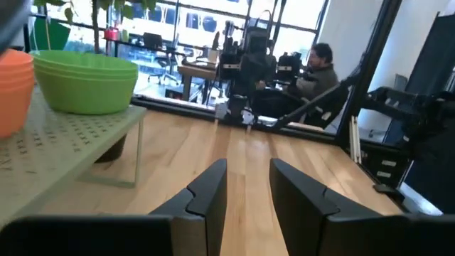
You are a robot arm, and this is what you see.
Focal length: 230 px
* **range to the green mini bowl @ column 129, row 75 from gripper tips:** 0.233 metres.
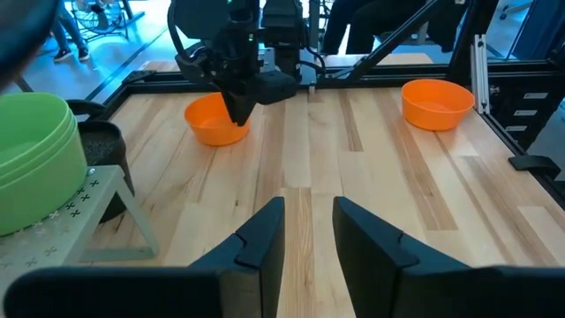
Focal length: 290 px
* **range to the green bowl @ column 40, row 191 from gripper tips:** 0.200 metres.
